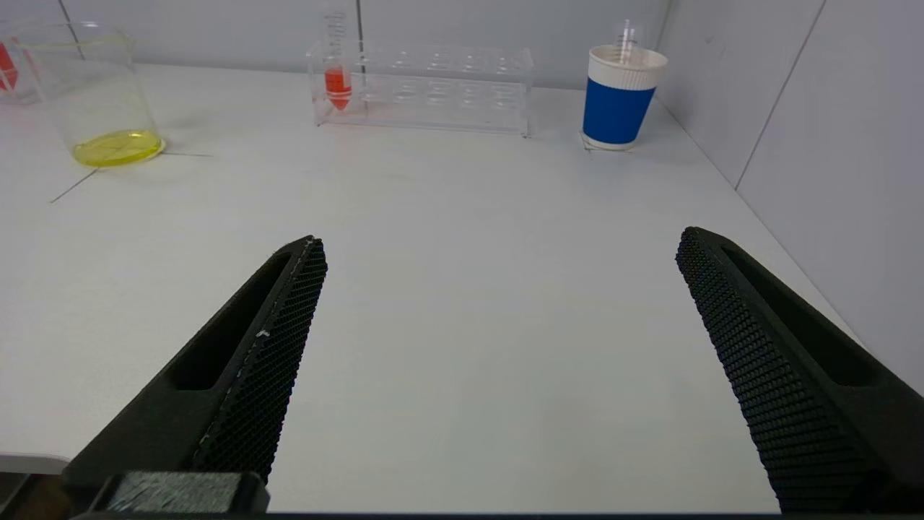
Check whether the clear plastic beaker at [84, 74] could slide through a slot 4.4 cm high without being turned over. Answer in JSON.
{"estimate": false}

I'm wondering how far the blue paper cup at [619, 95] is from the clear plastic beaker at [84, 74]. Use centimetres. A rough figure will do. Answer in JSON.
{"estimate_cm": 47}

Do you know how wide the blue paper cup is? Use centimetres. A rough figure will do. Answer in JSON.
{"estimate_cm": 6}

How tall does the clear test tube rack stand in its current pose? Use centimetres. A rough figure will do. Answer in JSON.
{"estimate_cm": 5}

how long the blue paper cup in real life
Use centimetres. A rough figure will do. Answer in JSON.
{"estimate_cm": 9}

